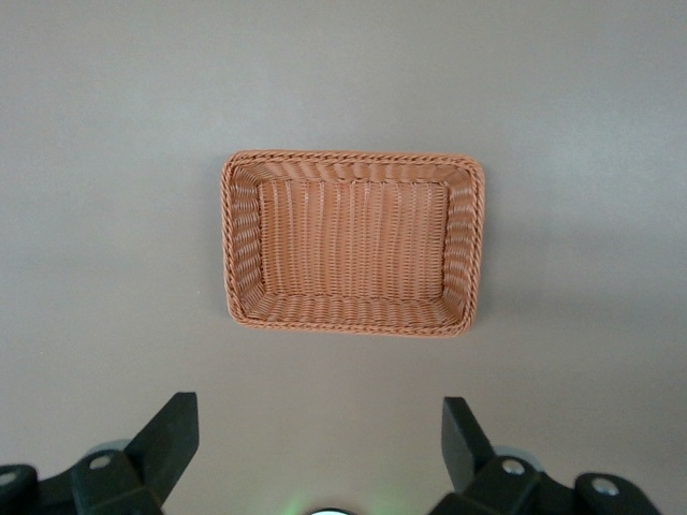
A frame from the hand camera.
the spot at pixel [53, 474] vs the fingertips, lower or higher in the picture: lower
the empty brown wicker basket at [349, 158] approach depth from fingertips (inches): 15.2
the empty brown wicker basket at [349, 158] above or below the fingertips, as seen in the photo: above
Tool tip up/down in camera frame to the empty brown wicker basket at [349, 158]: up
